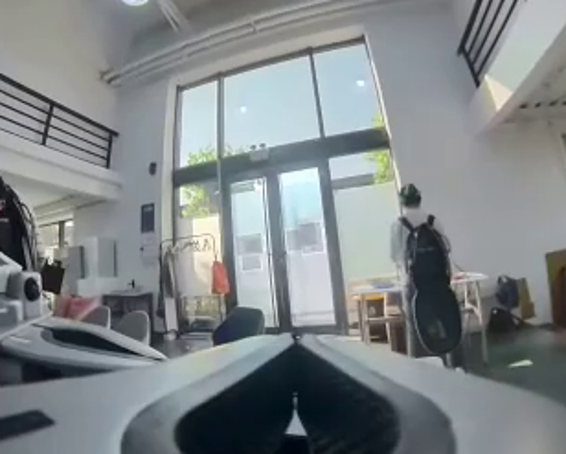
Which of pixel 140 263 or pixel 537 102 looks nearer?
pixel 537 102

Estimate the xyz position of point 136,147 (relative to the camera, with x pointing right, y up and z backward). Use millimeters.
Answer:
(-2710, 1408, -4670)

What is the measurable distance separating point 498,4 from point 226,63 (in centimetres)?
423.3

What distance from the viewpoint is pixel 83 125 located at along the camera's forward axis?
417.6 cm

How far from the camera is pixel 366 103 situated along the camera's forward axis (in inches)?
149.96

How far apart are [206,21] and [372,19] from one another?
303.5cm

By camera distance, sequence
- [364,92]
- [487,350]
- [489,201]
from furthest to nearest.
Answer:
[364,92], [489,201], [487,350]

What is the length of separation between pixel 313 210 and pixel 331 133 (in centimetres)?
120.3

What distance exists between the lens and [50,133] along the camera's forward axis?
11.811ft

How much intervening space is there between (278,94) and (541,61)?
3.685m

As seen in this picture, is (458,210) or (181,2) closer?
(458,210)

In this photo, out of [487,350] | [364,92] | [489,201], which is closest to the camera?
[487,350]

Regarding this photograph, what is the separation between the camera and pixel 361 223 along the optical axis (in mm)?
3727

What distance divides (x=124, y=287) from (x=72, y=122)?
2.981 meters

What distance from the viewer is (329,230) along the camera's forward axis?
3845mm

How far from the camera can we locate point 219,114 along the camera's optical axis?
15.030ft

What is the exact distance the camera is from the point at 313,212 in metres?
3.952

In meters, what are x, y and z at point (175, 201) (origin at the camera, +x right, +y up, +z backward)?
(-1.879, 0.428, -4.669)

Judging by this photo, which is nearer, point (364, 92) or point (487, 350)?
point (487, 350)

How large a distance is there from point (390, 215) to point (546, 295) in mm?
2360

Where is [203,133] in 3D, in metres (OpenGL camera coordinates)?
(-1.440, 1.647, -4.663)

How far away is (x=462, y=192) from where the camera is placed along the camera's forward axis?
3099 mm

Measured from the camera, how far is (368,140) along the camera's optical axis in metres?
3.736
